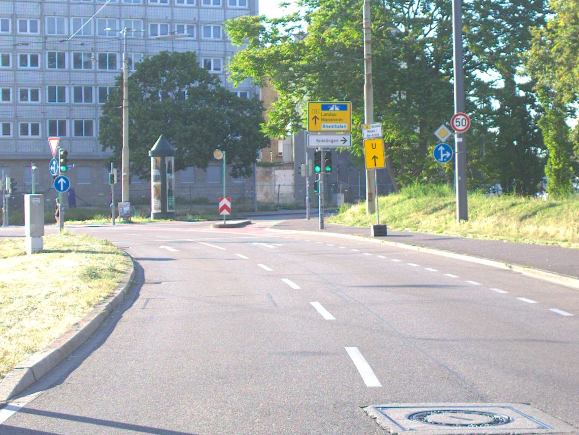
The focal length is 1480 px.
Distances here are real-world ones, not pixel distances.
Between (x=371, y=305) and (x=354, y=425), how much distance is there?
399 inches

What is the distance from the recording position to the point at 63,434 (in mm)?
9585

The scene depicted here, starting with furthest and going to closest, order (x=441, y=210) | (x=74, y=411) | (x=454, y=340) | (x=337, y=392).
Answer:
1. (x=441, y=210)
2. (x=454, y=340)
3. (x=337, y=392)
4. (x=74, y=411)

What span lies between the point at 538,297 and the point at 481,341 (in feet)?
20.6

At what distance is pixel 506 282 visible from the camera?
25.0m

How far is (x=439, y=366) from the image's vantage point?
13186mm

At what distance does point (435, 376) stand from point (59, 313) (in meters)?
7.62

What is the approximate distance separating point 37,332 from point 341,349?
3249 mm

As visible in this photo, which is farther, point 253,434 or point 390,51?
point 390,51

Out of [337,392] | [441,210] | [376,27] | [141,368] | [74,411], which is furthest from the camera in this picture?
[376,27]

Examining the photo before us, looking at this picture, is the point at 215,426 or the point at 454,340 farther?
the point at 454,340

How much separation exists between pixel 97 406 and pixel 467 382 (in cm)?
305

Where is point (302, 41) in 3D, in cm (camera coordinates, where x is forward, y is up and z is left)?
(7718, 908, -64)

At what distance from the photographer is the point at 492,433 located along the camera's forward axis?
9.83 meters

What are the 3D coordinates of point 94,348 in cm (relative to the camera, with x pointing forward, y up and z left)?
(1502, -131, 198)

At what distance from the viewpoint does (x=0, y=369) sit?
483 inches

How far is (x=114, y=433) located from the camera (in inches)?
376

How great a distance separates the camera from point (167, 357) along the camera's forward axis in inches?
554

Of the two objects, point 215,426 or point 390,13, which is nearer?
point 215,426

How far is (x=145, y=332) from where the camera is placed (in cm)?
1677

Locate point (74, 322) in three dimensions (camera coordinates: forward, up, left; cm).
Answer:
(1661, -117, 241)

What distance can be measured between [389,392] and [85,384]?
2.49m

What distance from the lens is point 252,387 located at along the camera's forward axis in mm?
11843
